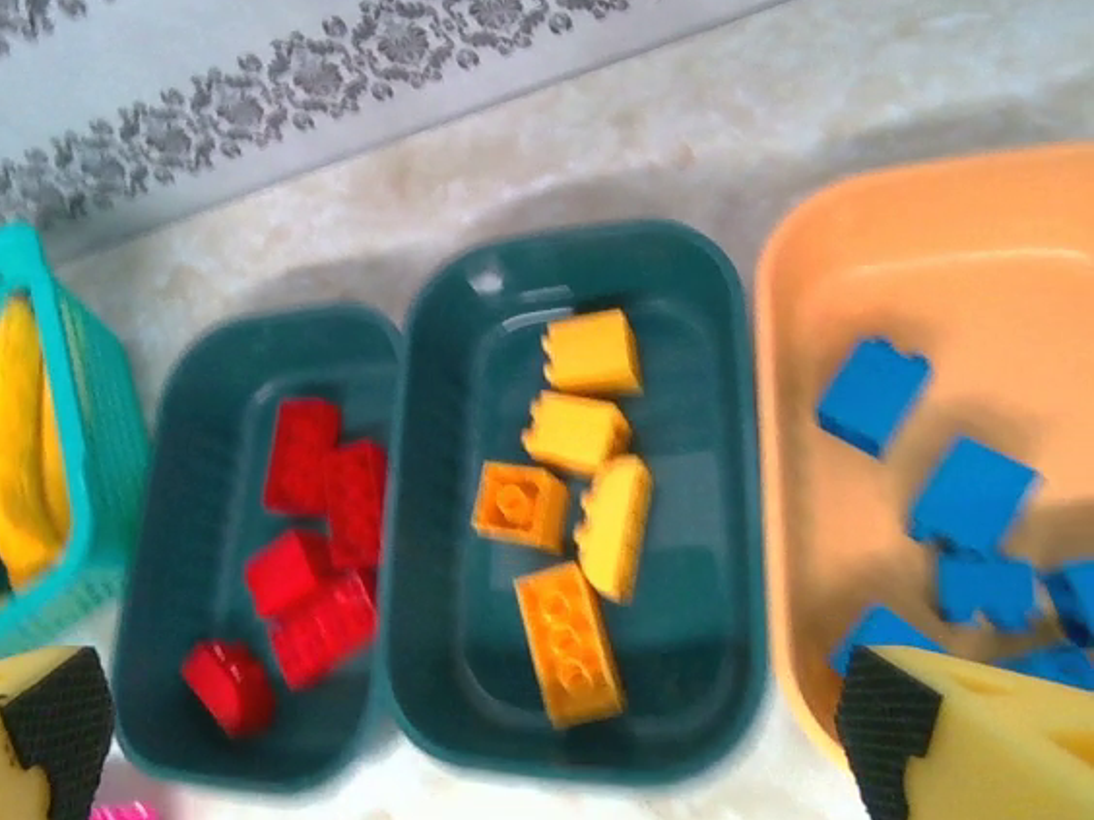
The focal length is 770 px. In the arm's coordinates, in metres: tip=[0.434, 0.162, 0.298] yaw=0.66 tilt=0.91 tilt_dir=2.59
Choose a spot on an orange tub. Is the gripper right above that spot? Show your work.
Orange tub: pixel (900, 254)
Going straight down, the gripper lands at: (734, 694)
Offset right in the image ≈ 0.100 m
Offset up in the image ≈ 0.191 m
Image right, in the arm's axes = (cos(yaw), sin(yaw)) = (cos(0.66), sin(0.66)) = (0.790, 0.613)
Image up, in the arm's axes = (-sin(yaw), cos(yaw)) = (-0.613, 0.790)
Move = offset right · image right + offset up · image up = 0.100 · (0.790, 0.613) + 0.191 · (-0.613, 0.790) = (-0.038, 0.212) m
New position = tip + move = (0.434, 0.162) + (-0.038, 0.212) = (0.396, 0.374) m
Distance to move = √((-0.038)² + 0.212²) = 0.215 m
Lined up (within 0.02 m)? 0.215 ≥ 0.02, so no
